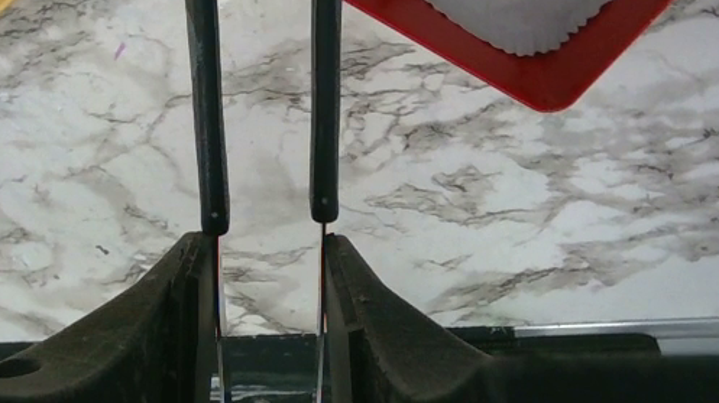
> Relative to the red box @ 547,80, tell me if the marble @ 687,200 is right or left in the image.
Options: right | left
right
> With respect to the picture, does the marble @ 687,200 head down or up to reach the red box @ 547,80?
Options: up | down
up
